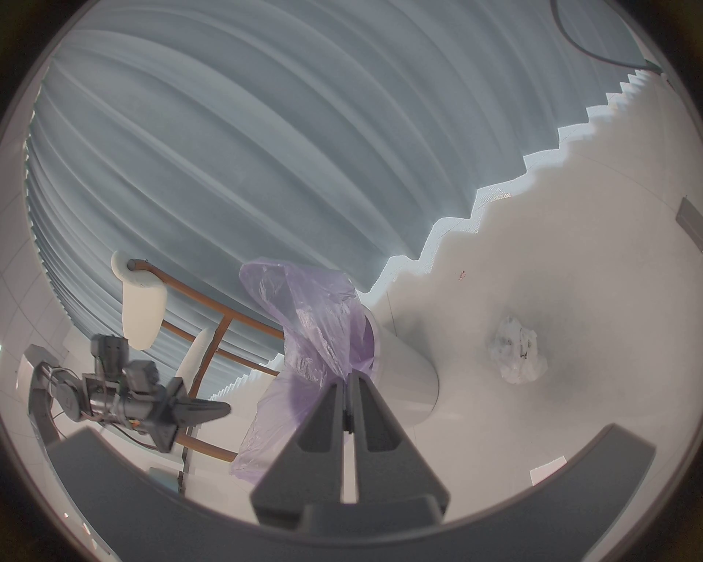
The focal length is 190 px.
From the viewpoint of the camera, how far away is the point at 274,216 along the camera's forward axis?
1.593 ft

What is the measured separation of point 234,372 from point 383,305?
143.0cm

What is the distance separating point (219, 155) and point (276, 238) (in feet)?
1.022

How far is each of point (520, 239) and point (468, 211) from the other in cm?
18.1

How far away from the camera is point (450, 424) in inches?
10.96

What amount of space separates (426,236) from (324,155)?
1.306 feet

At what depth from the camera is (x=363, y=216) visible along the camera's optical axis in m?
0.556

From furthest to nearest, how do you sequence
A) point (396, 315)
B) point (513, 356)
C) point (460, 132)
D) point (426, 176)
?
point (396, 315), point (426, 176), point (460, 132), point (513, 356)

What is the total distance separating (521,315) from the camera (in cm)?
28.6

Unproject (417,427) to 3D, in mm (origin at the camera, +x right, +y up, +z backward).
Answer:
(142, -311, -328)

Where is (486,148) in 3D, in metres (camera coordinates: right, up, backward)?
(0.348, 0.338, -0.359)

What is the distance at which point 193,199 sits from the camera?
463 millimetres

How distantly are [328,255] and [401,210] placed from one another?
0.848 feet

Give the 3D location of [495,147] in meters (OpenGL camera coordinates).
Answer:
(0.380, 0.349, -0.356)

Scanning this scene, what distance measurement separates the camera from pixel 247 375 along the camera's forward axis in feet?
4.319

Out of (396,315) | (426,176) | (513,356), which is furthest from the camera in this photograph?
(396,315)

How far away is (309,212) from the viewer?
0.529 m

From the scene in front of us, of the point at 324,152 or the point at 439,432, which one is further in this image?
the point at 324,152

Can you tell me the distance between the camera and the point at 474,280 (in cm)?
42.1

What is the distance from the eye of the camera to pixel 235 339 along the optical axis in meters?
0.898

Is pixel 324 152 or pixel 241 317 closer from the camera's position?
pixel 324 152

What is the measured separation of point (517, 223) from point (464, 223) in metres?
0.174

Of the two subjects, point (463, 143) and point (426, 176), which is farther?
point (426, 176)
